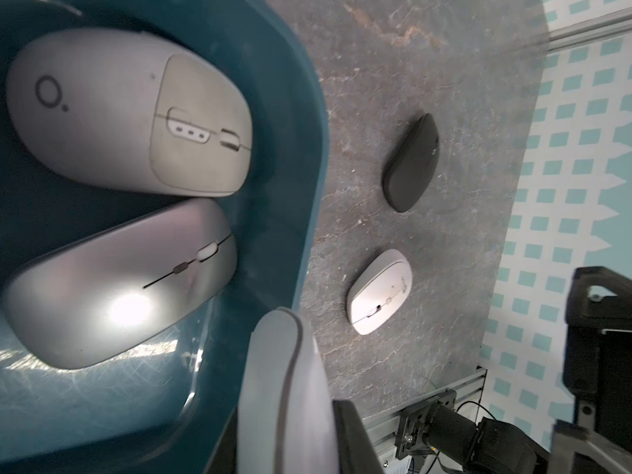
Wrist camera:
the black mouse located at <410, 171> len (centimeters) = 10
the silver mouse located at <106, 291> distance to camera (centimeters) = 14
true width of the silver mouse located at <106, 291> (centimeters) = 5
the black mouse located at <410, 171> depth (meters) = 0.31
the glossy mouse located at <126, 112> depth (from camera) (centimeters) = 12
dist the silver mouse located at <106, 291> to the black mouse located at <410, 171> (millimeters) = 287
